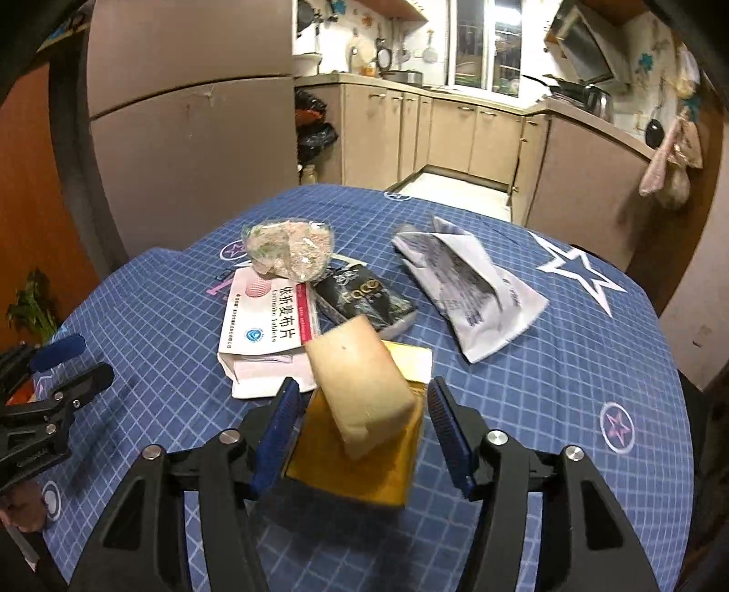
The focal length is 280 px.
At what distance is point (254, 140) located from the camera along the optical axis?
24.05 inches

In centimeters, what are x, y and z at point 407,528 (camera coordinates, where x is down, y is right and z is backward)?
(10.5, 2.1, -10.6)

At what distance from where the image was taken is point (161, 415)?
0.465 feet

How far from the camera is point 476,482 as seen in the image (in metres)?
0.060

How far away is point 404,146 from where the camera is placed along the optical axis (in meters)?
1.705

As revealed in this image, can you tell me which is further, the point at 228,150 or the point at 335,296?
the point at 228,150

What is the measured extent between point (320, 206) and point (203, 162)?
397mm

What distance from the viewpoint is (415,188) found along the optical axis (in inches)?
77.06

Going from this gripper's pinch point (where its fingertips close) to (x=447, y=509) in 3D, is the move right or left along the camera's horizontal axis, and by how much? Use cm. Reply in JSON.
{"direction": "right", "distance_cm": 4.1}

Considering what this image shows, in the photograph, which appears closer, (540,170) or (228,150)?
(228,150)

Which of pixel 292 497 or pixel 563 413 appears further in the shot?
pixel 563 413

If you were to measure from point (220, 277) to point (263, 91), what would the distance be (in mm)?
634

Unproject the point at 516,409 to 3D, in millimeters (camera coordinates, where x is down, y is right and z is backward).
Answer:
(61, 96, -152)

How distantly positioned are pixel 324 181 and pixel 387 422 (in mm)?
1316

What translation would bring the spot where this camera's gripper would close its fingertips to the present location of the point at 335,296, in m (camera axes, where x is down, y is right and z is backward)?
(-0.047, -0.022, -0.068)

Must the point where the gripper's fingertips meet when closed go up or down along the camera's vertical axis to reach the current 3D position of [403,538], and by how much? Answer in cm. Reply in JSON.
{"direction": "down", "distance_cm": 7.2}

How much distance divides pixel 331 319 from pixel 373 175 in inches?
58.64

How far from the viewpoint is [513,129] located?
1.725 m

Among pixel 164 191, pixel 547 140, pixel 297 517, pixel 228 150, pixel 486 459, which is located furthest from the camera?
pixel 547 140

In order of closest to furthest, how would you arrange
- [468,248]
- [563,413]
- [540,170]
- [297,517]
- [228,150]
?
1. [297,517]
2. [563,413]
3. [468,248]
4. [228,150]
5. [540,170]

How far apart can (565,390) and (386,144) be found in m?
1.662

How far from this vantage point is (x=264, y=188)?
728mm

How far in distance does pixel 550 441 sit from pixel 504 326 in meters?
0.086

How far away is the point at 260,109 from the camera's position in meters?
0.568

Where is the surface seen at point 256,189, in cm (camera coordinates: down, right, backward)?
(-34.6, -30.5, -70.2)

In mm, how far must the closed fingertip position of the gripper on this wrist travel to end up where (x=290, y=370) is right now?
57

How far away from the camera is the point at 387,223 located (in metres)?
0.331
